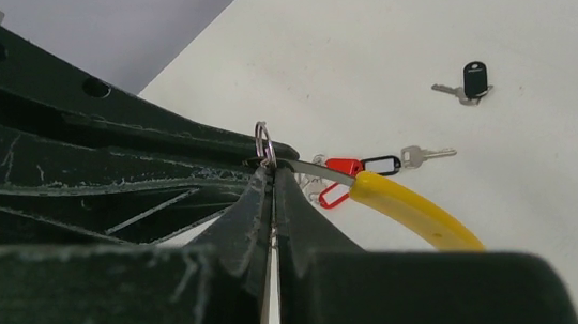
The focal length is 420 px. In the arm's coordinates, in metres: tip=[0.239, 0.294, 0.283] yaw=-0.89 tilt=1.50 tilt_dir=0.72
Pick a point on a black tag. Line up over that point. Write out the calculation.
Black tag: pixel (388, 165)
Spot straight below the gripper: (434, 312)
Gap right in the image ≈ -0.017 m
Gap up in the image ≈ 0.143 m
Image right, in the arm's axes = (cos(yaw), sin(yaw)) = (cos(-0.89), sin(-0.89)) = (0.629, -0.777)
Image up, in the arm's axes = (-sin(yaw), cos(yaw)) = (0.777, 0.629)
Move = gap right × image right + gap up × image up = -0.017 × (0.629, -0.777) + 0.143 × (0.777, 0.629) = (0.100, 0.103) m
Target = tip + move = (0.239, 0.294) + (0.100, 0.103) = (0.339, 0.397) m
Length of the move = √(0.100² + 0.103²) = 0.144 m
Lined up to begin with (within 0.02 m)? 0.144 ≥ 0.02, so no
